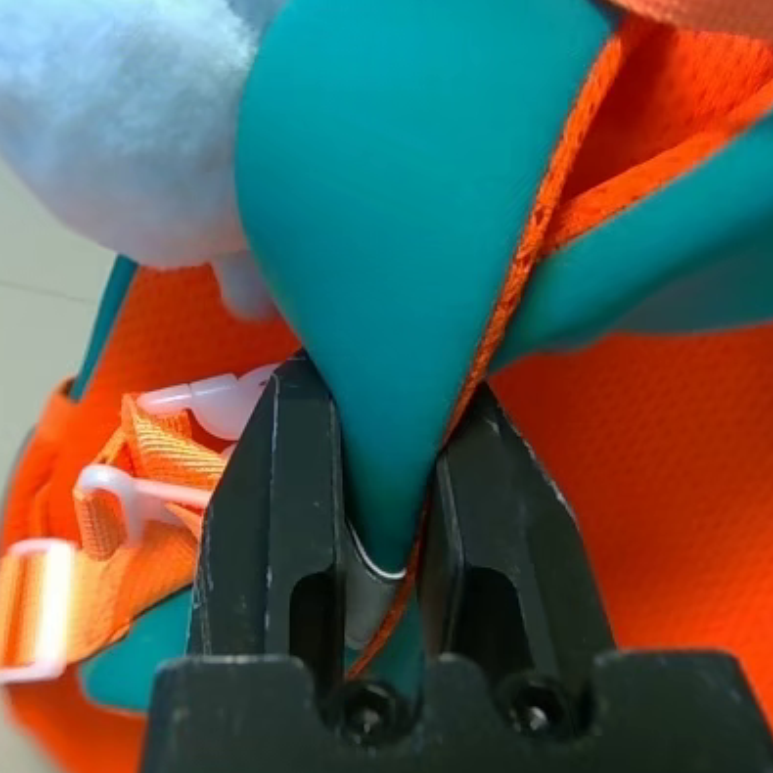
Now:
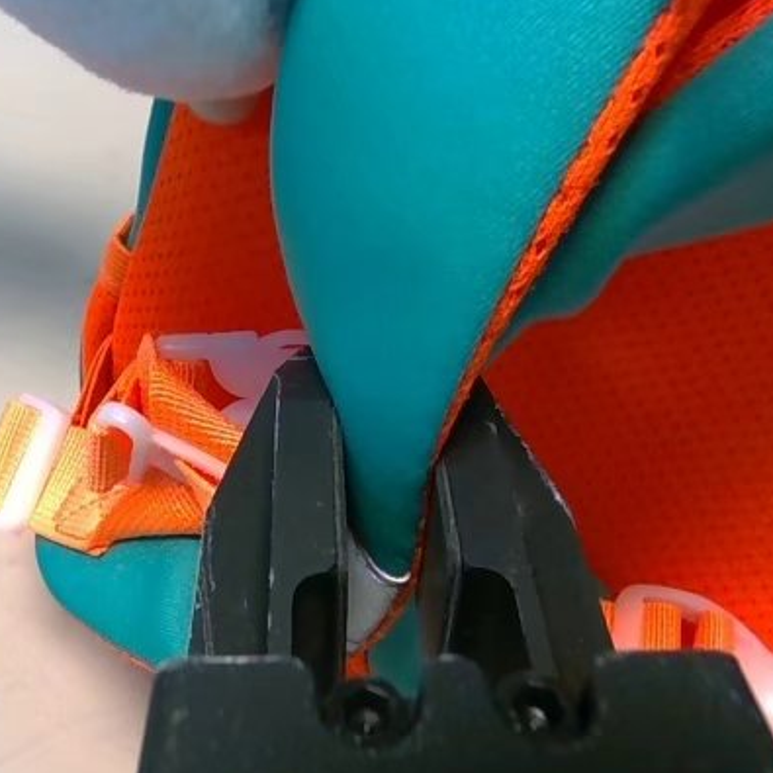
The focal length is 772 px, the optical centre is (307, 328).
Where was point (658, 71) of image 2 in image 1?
moved
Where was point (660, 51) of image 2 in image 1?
moved
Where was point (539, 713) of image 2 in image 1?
on the gripper
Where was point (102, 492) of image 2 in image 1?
moved
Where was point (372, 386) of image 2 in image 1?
moved
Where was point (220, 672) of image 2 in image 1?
on the gripper
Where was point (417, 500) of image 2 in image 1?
on the gripper
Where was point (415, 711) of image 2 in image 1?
on the gripper
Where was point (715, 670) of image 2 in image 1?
on the gripper
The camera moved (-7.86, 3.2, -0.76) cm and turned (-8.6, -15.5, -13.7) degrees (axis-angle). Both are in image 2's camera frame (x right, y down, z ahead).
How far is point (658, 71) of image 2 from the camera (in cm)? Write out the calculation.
Match in image 1: it moved, so can't triangulate
Estimated depth ≈ 7.4 cm
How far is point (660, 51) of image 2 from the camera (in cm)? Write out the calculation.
Match in image 1: it moved, so can't triangulate
Estimated depth ≈ 7.3 cm
